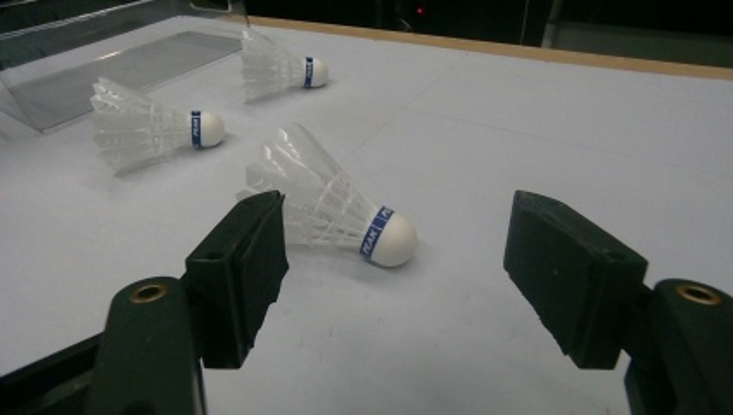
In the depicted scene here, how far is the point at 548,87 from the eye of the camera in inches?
12.61

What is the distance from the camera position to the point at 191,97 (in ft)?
1.170

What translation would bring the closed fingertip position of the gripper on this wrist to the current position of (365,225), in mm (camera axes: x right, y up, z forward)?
(-9, -2, 57)

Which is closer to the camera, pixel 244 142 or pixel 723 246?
pixel 723 246

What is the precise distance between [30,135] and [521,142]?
396 mm

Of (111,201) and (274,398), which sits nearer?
(274,398)

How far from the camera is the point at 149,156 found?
26.4 cm

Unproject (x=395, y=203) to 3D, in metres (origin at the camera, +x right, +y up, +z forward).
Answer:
(0.017, 0.002, 0.218)

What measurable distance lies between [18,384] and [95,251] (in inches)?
6.80

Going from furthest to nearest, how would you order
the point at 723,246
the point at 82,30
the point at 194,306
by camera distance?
the point at 82,30 > the point at 723,246 > the point at 194,306

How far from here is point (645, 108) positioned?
28.3 centimetres

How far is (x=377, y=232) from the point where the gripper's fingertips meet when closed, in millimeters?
56

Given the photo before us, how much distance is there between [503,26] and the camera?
1514 mm

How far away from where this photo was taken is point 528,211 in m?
0.088

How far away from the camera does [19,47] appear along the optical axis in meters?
0.282

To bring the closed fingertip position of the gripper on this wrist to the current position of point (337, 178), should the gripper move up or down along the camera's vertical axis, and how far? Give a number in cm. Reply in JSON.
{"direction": "up", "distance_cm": 1.9}

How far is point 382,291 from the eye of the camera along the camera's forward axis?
0.560 feet

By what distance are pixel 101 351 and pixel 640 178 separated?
26.2 cm

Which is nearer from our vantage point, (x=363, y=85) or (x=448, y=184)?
(x=448, y=184)

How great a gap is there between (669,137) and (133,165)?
36.7cm

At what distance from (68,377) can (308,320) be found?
0.105 m

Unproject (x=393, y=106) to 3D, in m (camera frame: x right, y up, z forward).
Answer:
(0.023, 0.084, 0.313)

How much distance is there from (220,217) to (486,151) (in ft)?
0.574

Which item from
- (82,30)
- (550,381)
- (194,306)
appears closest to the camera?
(194,306)

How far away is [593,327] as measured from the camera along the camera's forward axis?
0.231 ft

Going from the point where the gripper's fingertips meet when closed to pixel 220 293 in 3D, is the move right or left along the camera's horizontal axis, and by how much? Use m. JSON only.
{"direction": "left", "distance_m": 0.035}

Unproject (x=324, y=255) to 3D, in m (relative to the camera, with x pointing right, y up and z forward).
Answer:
(-0.021, -0.024, 0.190)
